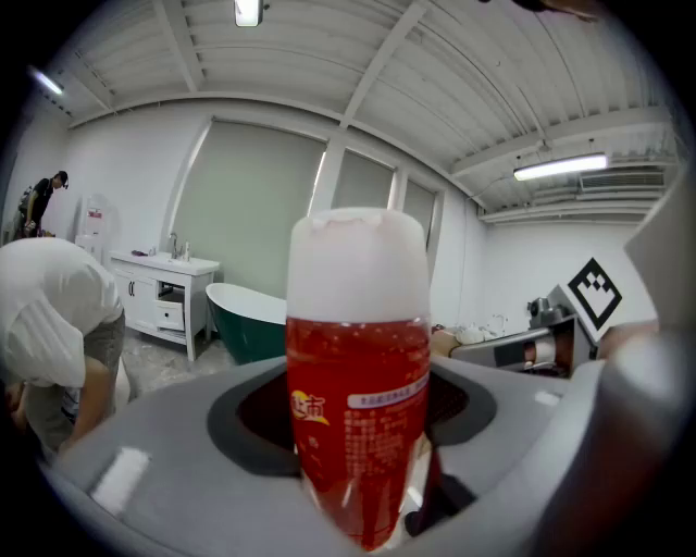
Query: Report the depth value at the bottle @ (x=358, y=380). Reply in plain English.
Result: 0.06m.
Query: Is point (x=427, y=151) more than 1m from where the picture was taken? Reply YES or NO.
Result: YES
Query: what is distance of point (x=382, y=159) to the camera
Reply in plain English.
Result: The depth is 1.92m.
